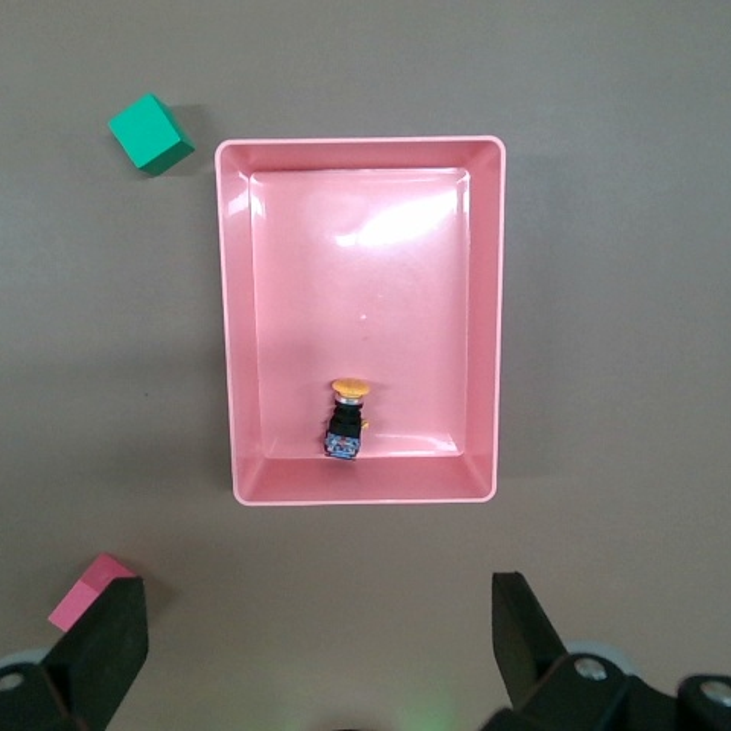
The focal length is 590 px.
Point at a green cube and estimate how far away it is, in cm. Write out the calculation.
Pixel: (146, 128)
Endpoints: (126, 153), (174, 120)
Span in the image = √((174 − 126)² + (153 − 120)²) = 58 px
True span ≈ 5.3 cm
Distance from the camera = focal length × true span ÷ span in the image = 590 × 5.3 ÷ 58 = 53.9 cm
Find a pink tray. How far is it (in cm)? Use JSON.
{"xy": [363, 244], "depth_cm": 59.4}
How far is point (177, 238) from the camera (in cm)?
59.4
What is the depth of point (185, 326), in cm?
61.2
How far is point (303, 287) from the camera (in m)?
0.60
